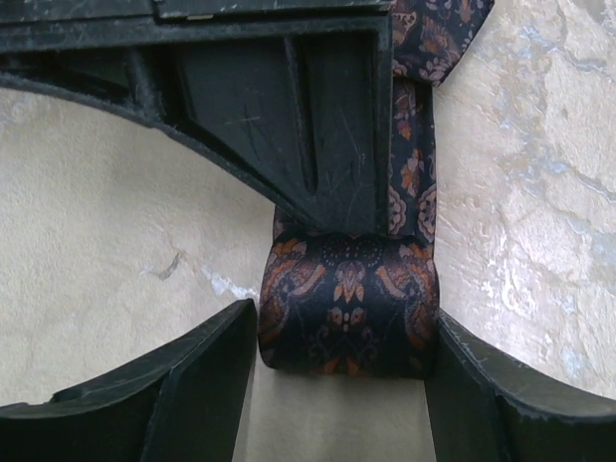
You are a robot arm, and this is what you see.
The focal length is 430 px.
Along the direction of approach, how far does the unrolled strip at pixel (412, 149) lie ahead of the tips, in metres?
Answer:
0.056
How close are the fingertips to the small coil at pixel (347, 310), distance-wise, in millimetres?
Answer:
24
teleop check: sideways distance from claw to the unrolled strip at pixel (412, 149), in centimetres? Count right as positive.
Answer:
2.9
